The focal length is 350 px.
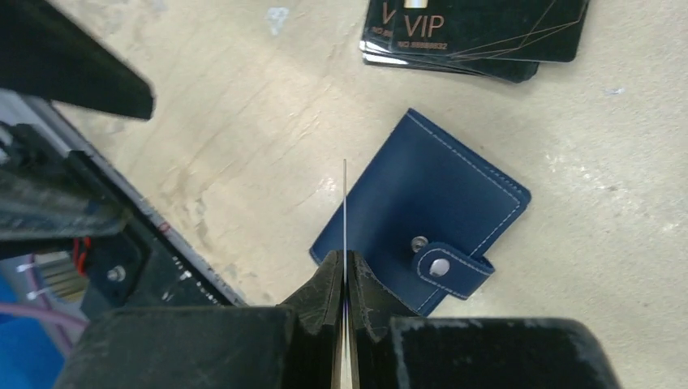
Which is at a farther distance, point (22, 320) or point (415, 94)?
point (22, 320)

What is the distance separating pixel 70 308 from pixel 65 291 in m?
0.018

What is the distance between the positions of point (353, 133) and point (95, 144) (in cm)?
25.2

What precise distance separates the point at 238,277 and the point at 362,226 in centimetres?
11.9

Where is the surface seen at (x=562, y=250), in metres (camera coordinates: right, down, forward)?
(0.105, 0.025, 0.173)

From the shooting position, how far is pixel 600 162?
0.162 metres

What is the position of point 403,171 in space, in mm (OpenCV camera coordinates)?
(28, -15, 187)

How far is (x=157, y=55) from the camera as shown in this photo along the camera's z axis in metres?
0.266

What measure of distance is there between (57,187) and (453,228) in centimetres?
15.6

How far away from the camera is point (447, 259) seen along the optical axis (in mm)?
165

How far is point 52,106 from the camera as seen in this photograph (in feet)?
1.090

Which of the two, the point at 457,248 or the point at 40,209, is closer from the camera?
the point at 40,209

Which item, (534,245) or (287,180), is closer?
(534,245)

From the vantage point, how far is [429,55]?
0.176 m

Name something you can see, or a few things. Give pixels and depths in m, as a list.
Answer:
- thin silver-grey credit card [344, 203]: 0.206 m
- card holder [439, 203]: 0.180 m

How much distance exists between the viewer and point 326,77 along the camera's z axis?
21.2cm

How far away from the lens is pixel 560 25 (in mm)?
152

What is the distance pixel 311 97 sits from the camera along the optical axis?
0.716ft
